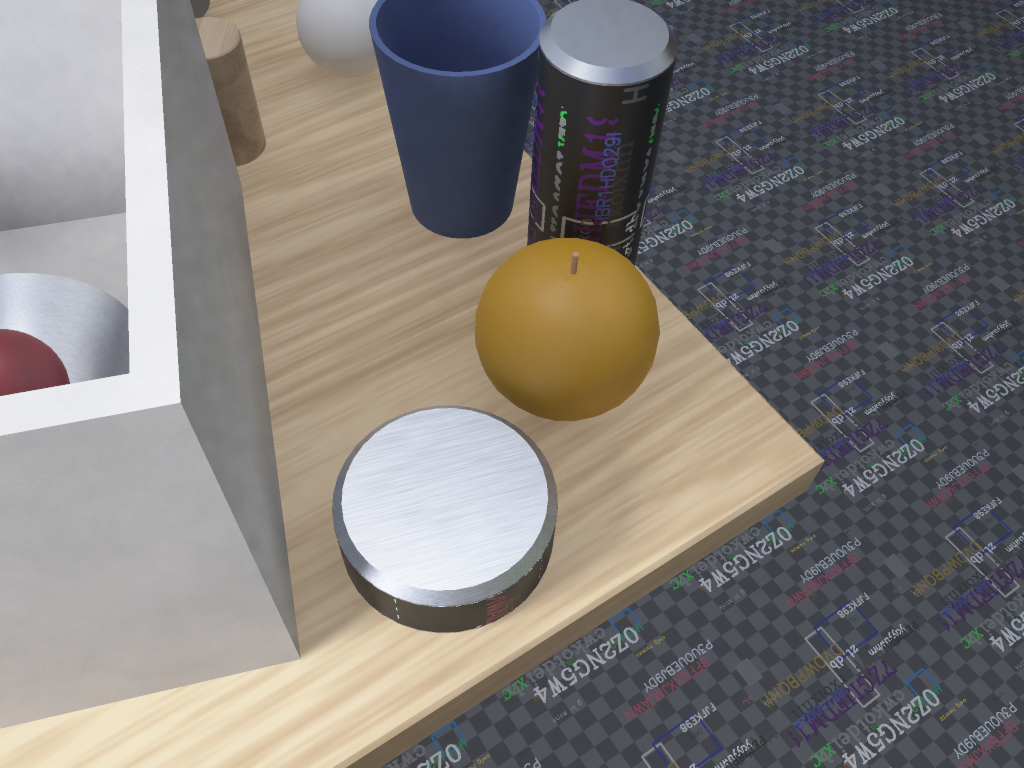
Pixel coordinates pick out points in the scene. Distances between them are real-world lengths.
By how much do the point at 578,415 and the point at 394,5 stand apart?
0.202 m

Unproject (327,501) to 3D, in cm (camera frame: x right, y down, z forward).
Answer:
(-7.6, 4.9, 38.5)

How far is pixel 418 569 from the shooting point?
331 mm

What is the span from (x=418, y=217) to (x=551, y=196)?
10.2 cm

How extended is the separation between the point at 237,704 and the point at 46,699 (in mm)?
63

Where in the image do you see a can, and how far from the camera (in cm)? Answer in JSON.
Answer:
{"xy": [445, 518], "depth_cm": 34.3}

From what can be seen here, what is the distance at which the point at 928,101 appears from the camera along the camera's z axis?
1746mm

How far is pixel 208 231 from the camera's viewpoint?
315mm

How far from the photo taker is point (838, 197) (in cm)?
158.9

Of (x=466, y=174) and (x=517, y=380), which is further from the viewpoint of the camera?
(x=466, y=174)

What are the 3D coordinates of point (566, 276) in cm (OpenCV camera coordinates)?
(2.1, -4.2, 36.4)

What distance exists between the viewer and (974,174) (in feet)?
5.355

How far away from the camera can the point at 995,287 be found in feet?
4.854

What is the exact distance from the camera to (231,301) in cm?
34.3

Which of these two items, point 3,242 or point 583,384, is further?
point 3,242

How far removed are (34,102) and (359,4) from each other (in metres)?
0.176

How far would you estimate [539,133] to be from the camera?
381 mm

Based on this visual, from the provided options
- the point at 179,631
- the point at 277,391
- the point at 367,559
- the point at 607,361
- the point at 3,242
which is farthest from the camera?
the point at 3,242
